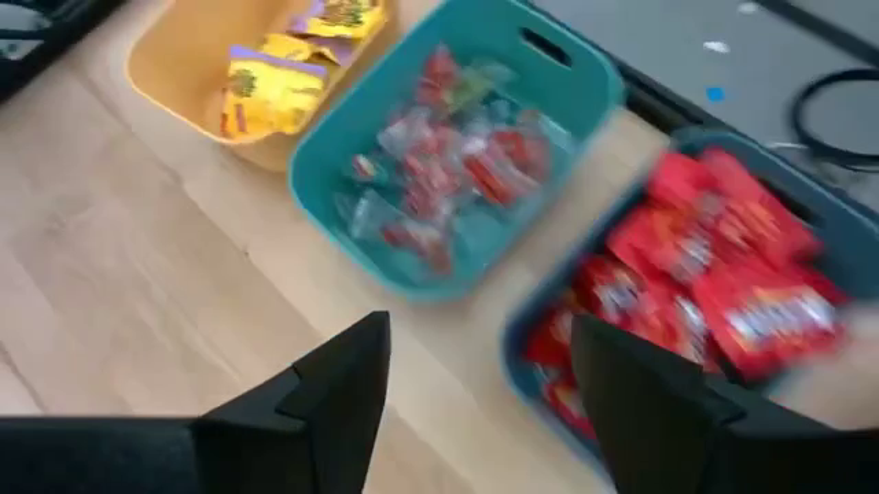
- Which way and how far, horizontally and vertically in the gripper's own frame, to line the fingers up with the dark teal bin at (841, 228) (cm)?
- Right: 21.9 centimeters and down: 2.1 centimeters.
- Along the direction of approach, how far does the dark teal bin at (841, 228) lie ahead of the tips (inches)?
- Approximately 5.7 inches.
